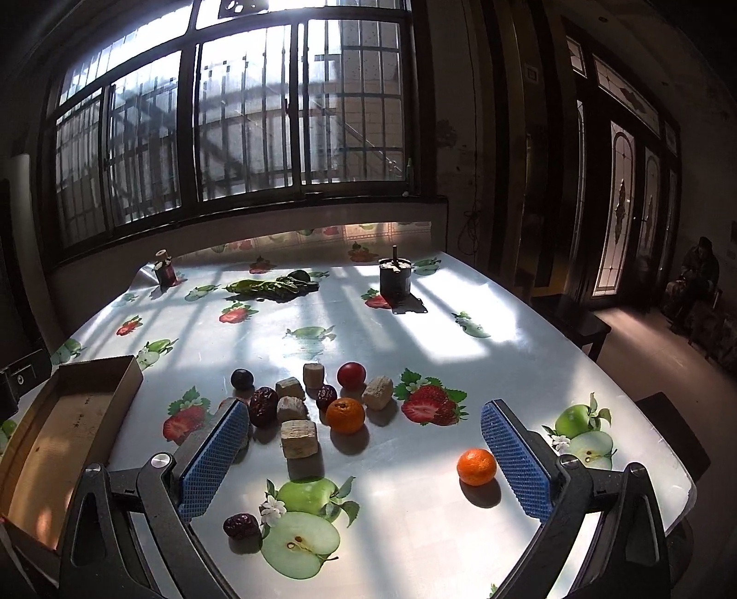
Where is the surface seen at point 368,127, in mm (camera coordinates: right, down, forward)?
(26, -1058, 1313)

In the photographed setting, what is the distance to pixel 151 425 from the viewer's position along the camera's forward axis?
0.773ft

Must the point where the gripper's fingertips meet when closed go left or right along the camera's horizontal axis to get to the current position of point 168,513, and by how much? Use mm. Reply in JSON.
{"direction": "left", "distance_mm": 47}

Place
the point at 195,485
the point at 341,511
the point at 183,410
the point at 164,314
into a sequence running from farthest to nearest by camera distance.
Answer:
the point at 164,314
the point at 183,410
the point at 341,511
the point at 195,485

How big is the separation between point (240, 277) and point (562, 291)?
5.268ft

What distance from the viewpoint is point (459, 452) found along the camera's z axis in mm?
220

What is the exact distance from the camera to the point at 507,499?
0.559ft

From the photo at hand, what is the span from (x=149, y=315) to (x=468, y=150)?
61.05 inches

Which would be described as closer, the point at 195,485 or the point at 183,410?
the point at 195,485

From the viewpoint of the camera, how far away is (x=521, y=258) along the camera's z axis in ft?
3.94

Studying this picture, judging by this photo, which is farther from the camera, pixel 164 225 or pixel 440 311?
pixel 164 225

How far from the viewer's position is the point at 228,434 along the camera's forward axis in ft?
0.29

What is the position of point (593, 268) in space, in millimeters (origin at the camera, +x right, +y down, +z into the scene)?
(1982, -427, 1818)

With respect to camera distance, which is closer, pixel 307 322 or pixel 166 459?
pixel 166 459

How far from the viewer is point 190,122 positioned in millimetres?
1035

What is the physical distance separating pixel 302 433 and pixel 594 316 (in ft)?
4.55

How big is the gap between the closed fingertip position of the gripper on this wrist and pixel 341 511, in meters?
0.12

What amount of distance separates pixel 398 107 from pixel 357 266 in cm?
124.9

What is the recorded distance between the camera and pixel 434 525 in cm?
16.2

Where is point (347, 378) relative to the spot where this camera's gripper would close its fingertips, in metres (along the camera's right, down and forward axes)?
(-0.018, 0.026, 0.163)

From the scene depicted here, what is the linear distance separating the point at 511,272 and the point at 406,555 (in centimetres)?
139.1

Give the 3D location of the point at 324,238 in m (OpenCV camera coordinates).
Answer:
(-0.105, -0.212, 0.726)

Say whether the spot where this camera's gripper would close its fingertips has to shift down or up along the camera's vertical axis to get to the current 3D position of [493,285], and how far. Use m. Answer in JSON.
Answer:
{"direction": "up", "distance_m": 0.092}

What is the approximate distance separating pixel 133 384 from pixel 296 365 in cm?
23.3

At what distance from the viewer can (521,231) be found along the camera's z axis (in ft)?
3.72

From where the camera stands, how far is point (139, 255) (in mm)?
1172

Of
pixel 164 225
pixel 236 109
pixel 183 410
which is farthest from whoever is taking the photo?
pixel 164 225
